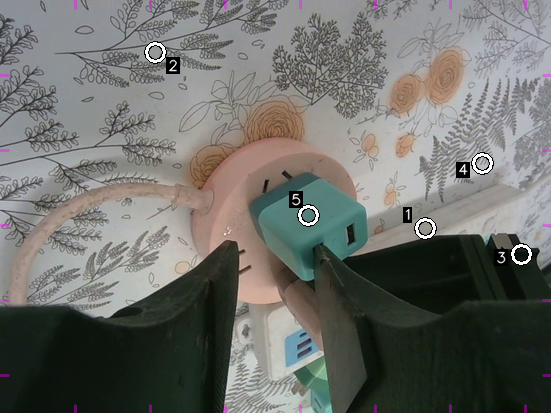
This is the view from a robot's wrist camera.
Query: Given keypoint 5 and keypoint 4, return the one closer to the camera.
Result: Keypoint 5
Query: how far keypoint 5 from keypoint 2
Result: About 10.1cm
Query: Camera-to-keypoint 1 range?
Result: About 29.0cm
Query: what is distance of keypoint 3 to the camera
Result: About 14.7cm
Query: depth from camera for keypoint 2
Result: About 15.2cm
